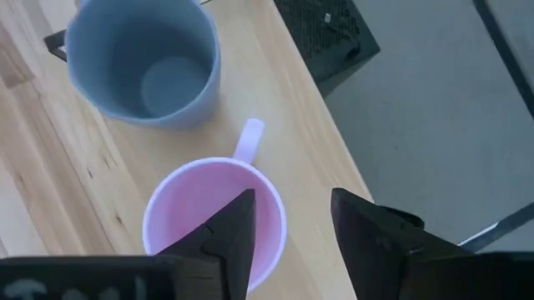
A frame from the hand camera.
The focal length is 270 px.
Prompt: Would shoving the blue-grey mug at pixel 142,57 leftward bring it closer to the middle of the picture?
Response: no

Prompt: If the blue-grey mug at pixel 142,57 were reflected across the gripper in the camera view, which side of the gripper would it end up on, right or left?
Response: right

